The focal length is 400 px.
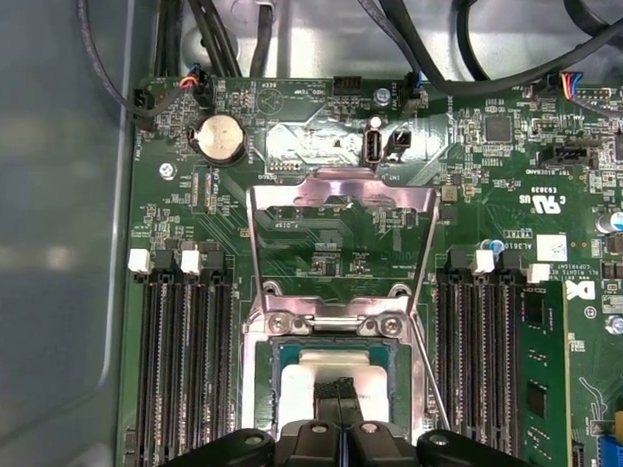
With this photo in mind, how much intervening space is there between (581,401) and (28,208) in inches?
8.59

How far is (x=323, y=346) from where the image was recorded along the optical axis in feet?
0.531

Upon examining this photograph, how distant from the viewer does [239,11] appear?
0.661 feet

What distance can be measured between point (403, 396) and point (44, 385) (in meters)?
0.130

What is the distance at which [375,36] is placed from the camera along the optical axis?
197 millimetres

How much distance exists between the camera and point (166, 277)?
16.0 cm

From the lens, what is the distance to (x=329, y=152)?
6.93 inches

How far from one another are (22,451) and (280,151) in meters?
0.138

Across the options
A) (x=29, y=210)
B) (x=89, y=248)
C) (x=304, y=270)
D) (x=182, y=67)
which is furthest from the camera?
(x=182, y=67)

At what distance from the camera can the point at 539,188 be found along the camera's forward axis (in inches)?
6.84

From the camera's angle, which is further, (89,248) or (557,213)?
(557,213)

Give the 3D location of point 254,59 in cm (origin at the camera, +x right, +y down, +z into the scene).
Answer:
(-2.8, -8.5, 19.5)

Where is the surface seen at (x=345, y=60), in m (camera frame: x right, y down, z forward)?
(0.017, -0.085, 0.195)

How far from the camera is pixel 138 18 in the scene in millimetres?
183

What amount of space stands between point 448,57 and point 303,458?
0.186 meters

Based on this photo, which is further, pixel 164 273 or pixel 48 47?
pixel 164 273

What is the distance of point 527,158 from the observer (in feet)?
0.575
